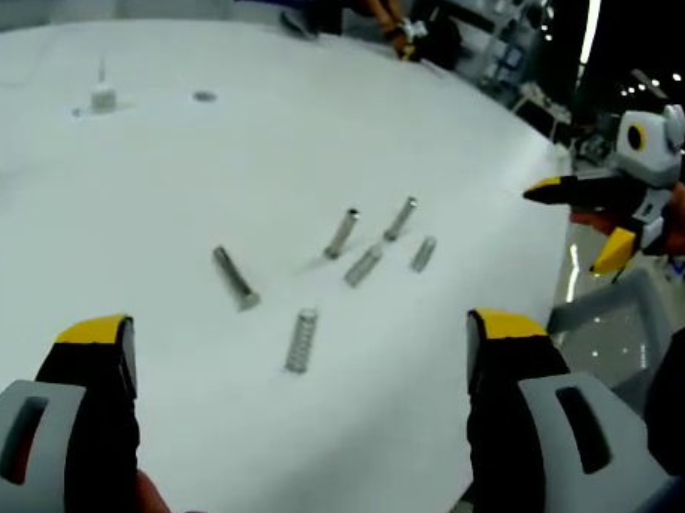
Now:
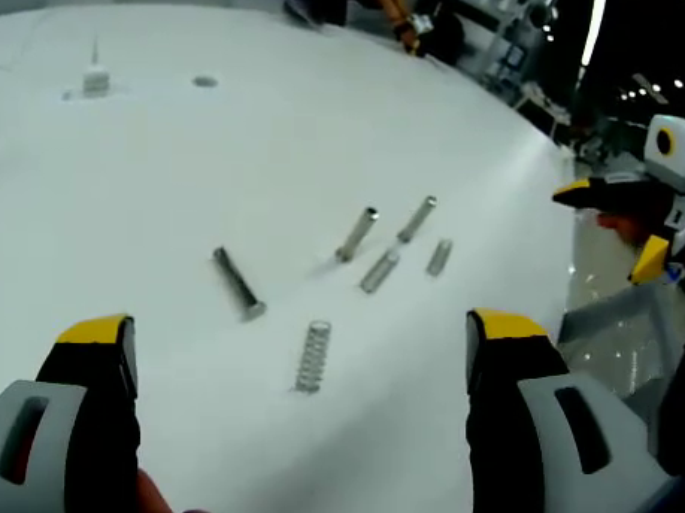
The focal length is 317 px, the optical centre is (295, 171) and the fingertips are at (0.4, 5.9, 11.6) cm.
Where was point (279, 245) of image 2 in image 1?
[272, 244]
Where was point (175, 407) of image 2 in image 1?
[175, 403]
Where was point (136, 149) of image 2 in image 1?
[143, 161]
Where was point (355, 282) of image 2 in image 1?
[341, 276]
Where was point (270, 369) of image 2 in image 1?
[264, 355]
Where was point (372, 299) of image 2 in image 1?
[357, 291]
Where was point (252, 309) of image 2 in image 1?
[248, 299]
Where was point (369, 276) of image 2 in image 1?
[353, 270]
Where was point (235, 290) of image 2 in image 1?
[232, 283]
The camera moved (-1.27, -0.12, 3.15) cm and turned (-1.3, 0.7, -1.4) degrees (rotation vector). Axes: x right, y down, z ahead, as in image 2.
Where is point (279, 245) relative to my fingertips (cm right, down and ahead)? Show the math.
Match in image 1: (272, 244)
Lens distortion: too large to triangulate
Depth ≈ 26.6 cm
Right of the camera = (x - centre x) · depth / focal length = (279 - 295) · 26.6 / 317 = -1.3 cm
Down from the camera = (y - centre y) · depth / focal length = (245 - 171) · 26.6 / 317 = 6.2 cm
From the fingertips = (right, down, depth) - fingertips = (-1.3, 6.2, 26.6) - (0.4, 5.9, 11.6) = (-1.7, 0.3, 15.0) cm
Would closing now pinch that exact spot? no
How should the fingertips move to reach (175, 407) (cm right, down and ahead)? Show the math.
Match in image 1: (175, 403)
Lens distortion: too large to triangulate
Depth ≈ 13.7 cm
Right of the camera ≈ -7.0 cm
Down from the camera ≈ 13.8 cm
From the fingertips = (right, down, depth) - fingertips = (-7.0, 13.8, 13.7) - (0.4, 5.9, 11.6) = (-7.4, 7.9, 2.1) cm
Would closing now pinch that exact spot? no
